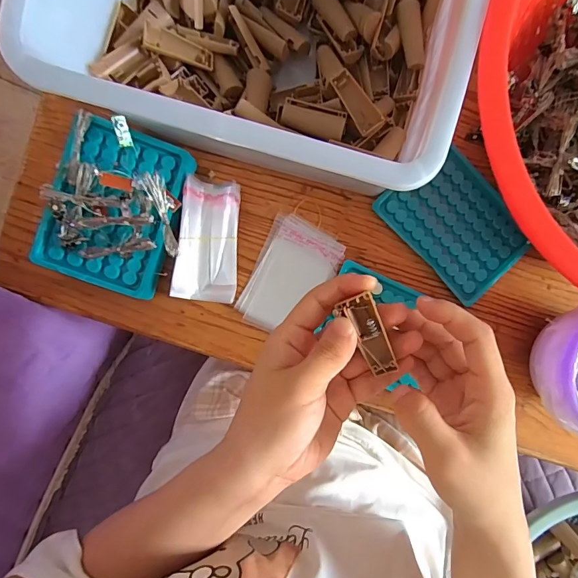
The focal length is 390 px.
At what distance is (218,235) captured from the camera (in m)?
0.37

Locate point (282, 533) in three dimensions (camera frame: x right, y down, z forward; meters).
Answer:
(-0.004, 0.189, 0.279)

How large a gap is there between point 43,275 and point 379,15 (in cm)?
36.4

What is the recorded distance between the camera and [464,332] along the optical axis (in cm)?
19.1

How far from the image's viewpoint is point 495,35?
0.830 feet

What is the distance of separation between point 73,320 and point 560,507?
0.52 m

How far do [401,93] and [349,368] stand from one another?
248 millimetres

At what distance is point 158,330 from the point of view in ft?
1.24

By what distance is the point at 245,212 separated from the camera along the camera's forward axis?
1.236 ft

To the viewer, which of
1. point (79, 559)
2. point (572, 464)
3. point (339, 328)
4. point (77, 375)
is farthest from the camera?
point (77, 375)

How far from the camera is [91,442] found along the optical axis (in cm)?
48.2

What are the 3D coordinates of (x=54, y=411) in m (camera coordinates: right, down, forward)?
(-0.236, 0.131, 0.426)

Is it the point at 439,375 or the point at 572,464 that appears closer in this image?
the point at 439,375

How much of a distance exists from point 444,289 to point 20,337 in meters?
0.38

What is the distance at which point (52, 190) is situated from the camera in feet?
1.16

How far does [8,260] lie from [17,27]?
0.640 ft

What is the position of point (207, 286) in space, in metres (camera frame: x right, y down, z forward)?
(-0.070, 0.002, 0.370)

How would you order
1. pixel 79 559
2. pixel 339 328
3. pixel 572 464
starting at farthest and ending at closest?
pixel 572 464 > pixel 79 559 > pixel 339 328

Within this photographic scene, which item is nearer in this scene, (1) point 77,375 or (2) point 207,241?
(2) point 207,241

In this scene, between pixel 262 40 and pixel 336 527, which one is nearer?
pixel 336 527

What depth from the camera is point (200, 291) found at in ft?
1.22

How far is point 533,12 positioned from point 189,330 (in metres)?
0.39

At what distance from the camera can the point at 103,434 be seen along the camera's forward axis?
478 millimetres
